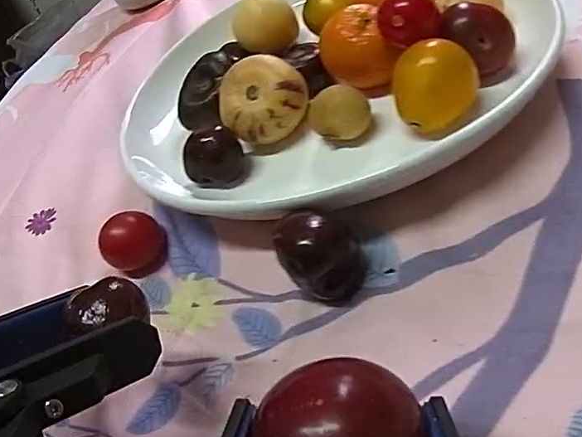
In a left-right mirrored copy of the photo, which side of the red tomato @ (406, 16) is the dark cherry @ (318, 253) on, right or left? right
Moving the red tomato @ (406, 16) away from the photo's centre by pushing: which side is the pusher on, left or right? left
